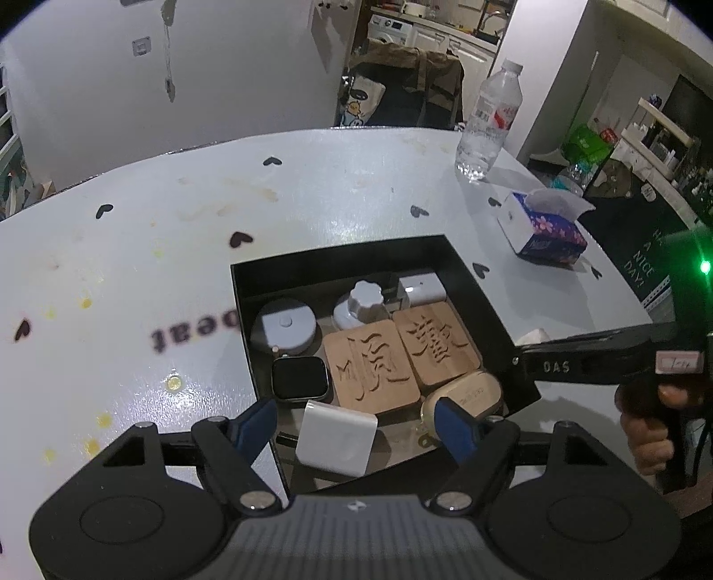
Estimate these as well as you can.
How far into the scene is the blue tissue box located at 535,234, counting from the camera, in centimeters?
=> 37.5 cm
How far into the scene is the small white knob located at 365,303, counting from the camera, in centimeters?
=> 27.9 cm
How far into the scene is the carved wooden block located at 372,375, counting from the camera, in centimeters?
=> 26.2 cm
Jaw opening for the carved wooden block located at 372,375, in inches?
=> 2.5 in
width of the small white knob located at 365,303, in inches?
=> 1.3 in
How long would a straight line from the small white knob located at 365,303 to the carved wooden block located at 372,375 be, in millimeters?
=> 61 mm
